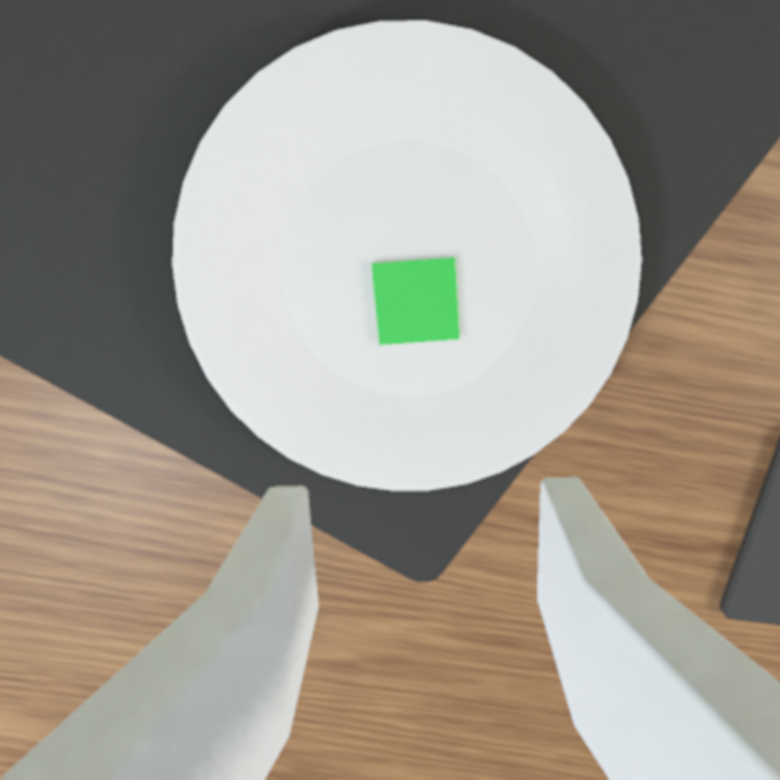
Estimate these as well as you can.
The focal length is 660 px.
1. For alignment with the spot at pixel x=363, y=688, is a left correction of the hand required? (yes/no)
yes
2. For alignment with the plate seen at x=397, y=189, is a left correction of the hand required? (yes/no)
yes
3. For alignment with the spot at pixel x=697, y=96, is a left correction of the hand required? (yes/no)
no
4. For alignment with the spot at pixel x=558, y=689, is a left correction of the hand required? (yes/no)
no
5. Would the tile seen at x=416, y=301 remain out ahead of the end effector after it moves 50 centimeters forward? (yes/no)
no
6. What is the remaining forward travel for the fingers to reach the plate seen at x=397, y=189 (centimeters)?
Something like 28.0 centimeters.
